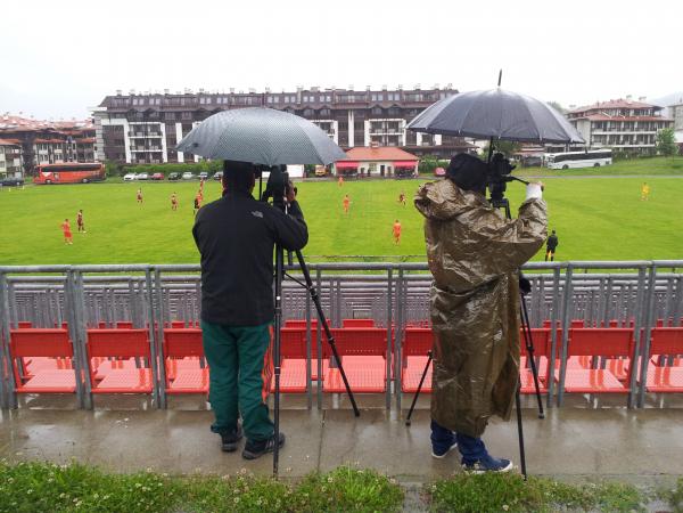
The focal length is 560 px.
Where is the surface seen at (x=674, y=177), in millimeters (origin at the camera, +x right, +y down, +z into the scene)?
(40351, -9588, 68312)

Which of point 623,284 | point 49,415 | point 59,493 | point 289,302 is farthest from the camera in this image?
point 289,302

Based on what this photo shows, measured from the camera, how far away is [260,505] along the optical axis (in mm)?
3570

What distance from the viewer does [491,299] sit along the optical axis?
12.5 feet

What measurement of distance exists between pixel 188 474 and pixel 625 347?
156 inches

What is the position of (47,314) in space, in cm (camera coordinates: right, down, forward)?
(-388, 76, 743)

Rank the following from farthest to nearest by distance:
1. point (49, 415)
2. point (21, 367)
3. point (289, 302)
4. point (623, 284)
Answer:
1. point (289, 302)
2. point (623, 284)
3. point (21, 367)
4. point (49, 415)

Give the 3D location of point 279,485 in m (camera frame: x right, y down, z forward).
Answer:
(-0.42, 1.53, 3.78)

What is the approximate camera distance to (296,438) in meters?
4.61

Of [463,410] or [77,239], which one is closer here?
[463,410]

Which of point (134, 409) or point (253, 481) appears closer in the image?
point (253, 481)

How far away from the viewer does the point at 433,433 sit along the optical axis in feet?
14.1

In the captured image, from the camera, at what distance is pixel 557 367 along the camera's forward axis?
5.84 metres

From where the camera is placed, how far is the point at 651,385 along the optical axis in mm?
5246

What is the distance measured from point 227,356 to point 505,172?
245cm

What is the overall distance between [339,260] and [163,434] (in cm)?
1663

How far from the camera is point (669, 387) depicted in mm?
5211

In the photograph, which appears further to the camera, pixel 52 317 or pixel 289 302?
pixel 289 302

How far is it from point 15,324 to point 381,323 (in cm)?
459

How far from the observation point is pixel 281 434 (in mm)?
4547

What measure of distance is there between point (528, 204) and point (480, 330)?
35.3 inches

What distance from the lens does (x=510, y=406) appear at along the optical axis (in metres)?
4.04

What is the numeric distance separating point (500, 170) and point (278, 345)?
2063mm
